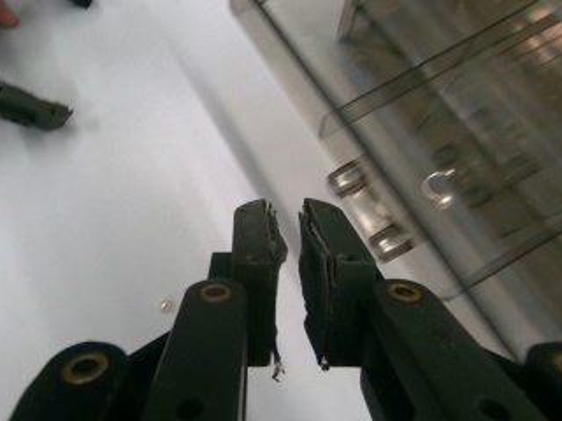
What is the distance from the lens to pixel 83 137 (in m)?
0.225

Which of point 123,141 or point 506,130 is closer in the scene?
point 506,130

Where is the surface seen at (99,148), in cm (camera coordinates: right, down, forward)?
(-11.1, -3.8, 22.4)

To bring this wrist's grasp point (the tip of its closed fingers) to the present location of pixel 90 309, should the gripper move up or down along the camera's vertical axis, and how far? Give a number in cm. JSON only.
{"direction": "down", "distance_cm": 4.5}

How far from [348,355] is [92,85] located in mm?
235

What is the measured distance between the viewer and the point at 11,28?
24.6cm

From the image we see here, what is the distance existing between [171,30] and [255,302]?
230 mm

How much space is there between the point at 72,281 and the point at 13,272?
0.115ft

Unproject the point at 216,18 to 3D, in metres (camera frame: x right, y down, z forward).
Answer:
(-0.043, -0.129, 0.253)

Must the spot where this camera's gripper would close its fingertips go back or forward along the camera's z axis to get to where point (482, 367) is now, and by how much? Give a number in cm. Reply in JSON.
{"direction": "back", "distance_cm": 5.7}

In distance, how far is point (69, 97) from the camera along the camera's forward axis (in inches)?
9.17

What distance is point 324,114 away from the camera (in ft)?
0.438

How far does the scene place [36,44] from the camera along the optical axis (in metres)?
0.243

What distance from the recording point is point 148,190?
217 millimetres

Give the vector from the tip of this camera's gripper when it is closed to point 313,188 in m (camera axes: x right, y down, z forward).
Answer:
(0.018, -0.021, 0.108)

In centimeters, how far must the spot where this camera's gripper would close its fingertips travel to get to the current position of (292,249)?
9.9

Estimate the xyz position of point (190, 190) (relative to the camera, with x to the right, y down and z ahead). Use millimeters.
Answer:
(-53, -12, 218)

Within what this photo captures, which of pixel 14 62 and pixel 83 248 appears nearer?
pixel 83 248

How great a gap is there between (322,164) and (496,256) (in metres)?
0.104

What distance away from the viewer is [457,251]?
0.211 m

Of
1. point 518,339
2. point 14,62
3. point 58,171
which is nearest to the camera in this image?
point 518,339

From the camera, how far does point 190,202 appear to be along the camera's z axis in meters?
0.216

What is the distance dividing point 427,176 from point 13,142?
24.8 cm

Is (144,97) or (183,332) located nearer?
(183,332)

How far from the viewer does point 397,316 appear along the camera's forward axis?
0.217 feet

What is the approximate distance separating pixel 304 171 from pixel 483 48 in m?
0.103

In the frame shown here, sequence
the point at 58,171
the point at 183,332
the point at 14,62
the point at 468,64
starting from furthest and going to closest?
the point at 14,62 → the point at 58,171 → the point at 468,64 → the point at 183,332
